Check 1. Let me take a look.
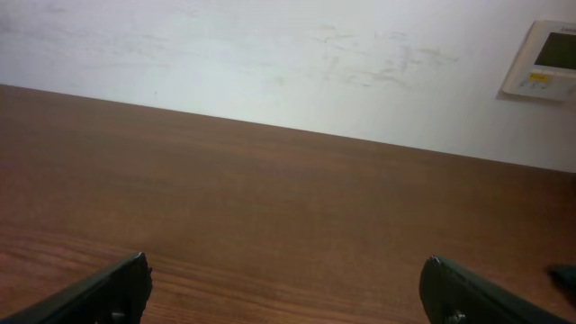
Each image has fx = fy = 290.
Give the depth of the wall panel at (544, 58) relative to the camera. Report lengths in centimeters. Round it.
approx. 50 centimetres
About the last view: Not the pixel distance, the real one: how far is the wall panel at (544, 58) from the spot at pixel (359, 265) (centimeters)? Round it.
approx. 50 centimetres
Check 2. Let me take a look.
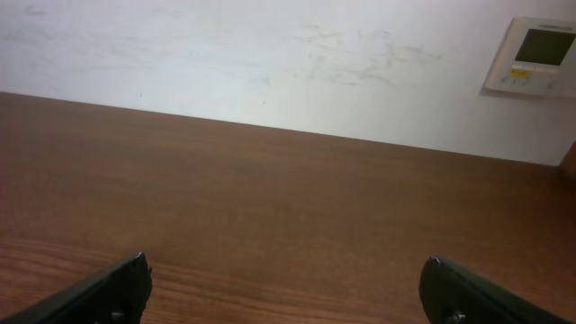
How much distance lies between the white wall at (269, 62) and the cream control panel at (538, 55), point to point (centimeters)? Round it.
approx. 48 centimetres
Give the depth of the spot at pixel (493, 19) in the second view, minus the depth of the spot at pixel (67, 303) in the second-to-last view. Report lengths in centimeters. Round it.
43 centimetres
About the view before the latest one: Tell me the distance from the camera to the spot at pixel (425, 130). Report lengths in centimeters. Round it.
approx. 59 centimetres
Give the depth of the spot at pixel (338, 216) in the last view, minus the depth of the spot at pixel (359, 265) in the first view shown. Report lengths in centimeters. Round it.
7 centimetres
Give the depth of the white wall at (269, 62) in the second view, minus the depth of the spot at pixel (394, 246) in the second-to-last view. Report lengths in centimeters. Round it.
21 centimetres
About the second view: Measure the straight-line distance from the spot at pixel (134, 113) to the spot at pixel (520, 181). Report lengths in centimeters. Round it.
approx. 77 centimetres
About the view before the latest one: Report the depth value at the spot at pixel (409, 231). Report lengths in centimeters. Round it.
approx. 38 centimetres
